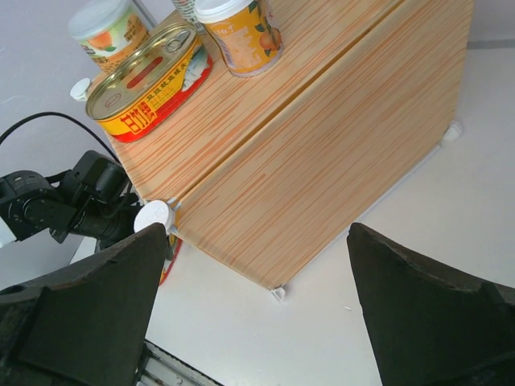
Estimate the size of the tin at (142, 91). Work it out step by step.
Actual size ~ 13.5 cm
Edge pixels: (103, 128), (200, 40)
Size in pixels = sqrt((200 - 103)**2 + (128 - 40)**2) = 131 px
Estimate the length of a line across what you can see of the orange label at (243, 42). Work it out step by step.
Actual size ~ 5.7 cm
Edge pixels: (222, 53), (274, 27)
Size in pixels = sqrt((274 - 222)**2 + (53 - 27)**2) = 58 px
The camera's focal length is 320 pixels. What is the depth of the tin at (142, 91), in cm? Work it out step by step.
Distance = focal length * actual size / size in pixels = 320 * 13.5 / 131 = 33.0 cm
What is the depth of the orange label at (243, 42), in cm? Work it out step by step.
Distance = focal length * actual size / size in pixels = 320 * 5.7 / 58 = 31.4 cm
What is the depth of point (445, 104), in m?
0.459
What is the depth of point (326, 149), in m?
0.354
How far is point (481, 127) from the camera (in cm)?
51.7
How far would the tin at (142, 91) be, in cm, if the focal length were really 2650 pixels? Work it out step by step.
Distance = focal length * actual size / size in pixels = 2650 * 13.5 / 131 = 273.1 cm
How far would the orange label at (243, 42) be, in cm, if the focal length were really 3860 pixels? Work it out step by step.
Distance = focal length * actual size / size in pixels = 3860 * 5.7 / 58 = 379.3 cm
